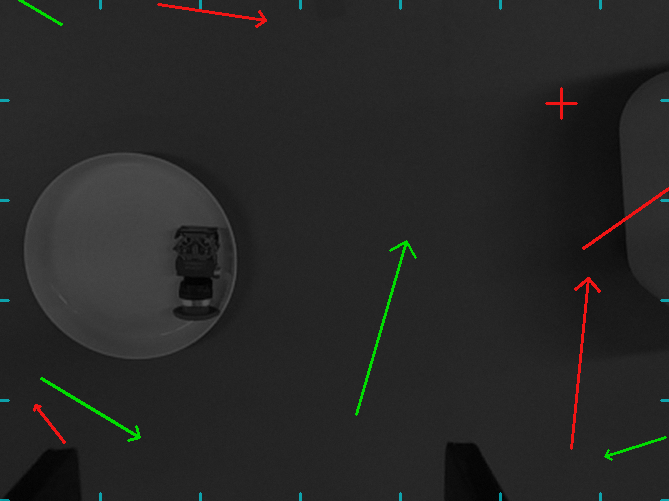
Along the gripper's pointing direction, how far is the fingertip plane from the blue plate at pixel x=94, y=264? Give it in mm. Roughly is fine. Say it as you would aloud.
Three hundred eighty-seven millimetres
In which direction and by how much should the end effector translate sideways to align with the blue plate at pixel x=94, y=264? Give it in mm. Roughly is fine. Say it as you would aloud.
One hundred seventy-eight millimetres to the left
